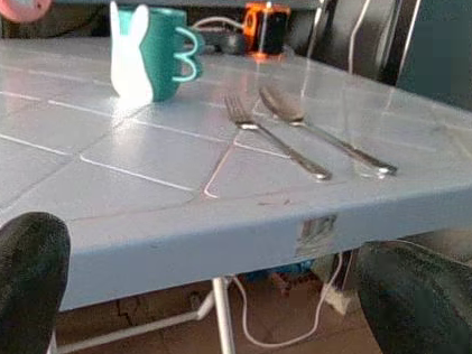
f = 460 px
[request] The mug at (153, 62) width?
[reply] 91 mm
[request] If I'm looking through this camera, how far away is the mug at (153, 62)?
[reply] 484 mm
